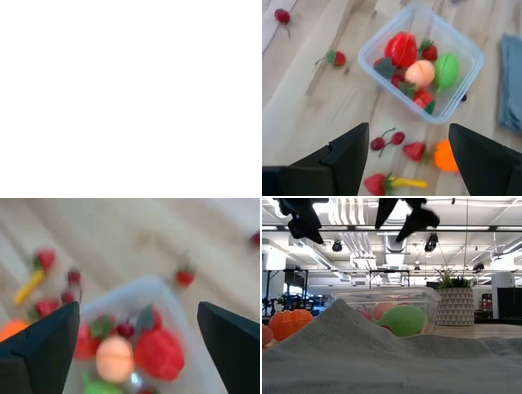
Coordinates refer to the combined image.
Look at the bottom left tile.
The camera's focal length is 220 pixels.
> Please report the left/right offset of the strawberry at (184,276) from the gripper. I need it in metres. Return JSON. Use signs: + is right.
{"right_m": 0.075}
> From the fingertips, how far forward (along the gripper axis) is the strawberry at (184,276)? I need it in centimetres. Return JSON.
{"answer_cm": 19.1}
